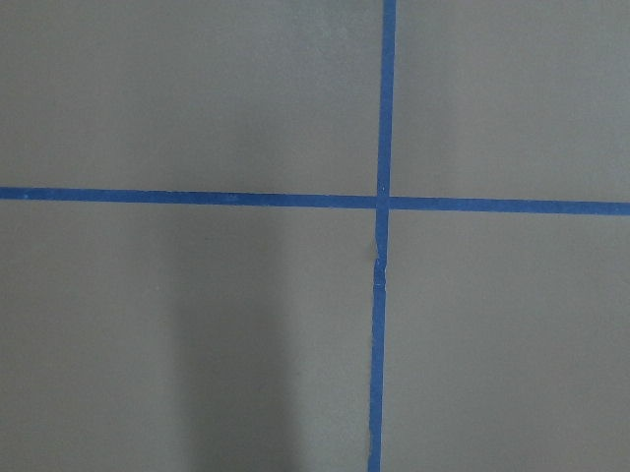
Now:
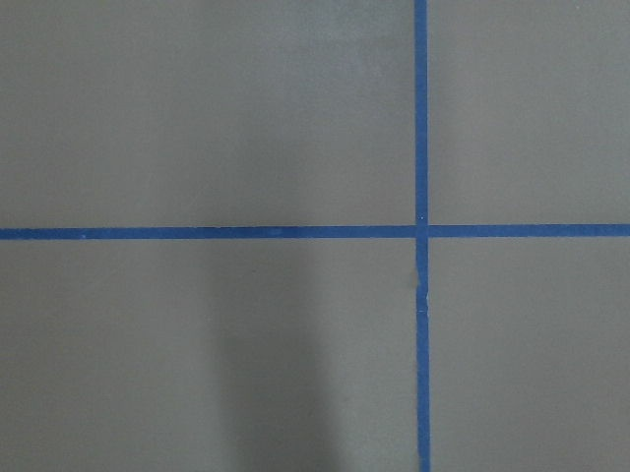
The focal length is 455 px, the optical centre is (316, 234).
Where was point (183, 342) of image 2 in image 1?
[130, 311]
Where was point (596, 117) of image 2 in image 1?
[563, 92]
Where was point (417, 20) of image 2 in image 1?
out of view
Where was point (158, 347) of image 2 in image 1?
[104, 315]
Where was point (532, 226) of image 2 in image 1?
[494, 201]
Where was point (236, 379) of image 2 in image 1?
[185, 350]
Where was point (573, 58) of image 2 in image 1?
[544, 30]
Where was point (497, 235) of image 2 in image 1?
[459, 209]
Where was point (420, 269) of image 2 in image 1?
[380, 242]
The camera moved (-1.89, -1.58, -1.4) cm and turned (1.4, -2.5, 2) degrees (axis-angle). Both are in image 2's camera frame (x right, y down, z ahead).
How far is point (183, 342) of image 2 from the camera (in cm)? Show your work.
Match in image 1: (130, 311)
Lens distortion: small
Corrected for the turn = (130, 311) rotated by (-1.4, 2.5, -2) degrees = (155, 327)
Shift in x = 155 - 183 = -28 px
Pixels from centre = 155 - 316 = -161 px
Depth = (focal length * move right - pixels from centre * move ahead) / shift = (455 * (-1.89) - (-161) * (-1.4)) / (-28) = (-859.95 - 225.4) / (-28) = -1085.35 / (-28) = 38.8 cm
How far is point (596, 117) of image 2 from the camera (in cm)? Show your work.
Match in image 1: (563, 92)
Lens distortion: small
Corrected for the turn = (563, 92) rotated by (-1.4, 2.5, -2) degrees = (582, 92)
Shift in y = 92 - 117 = -25 px
Pixels from centre = 92 - 234 = -142 px
Depth = (focal length * move down - pixels from centre * move ahead) / shift = (455 * (-1.58) - (-142) * (-1.4)) / (-25) = (-718.9 - 198.8) / (-25) = -917.7 / (-25) = 36.7 cm
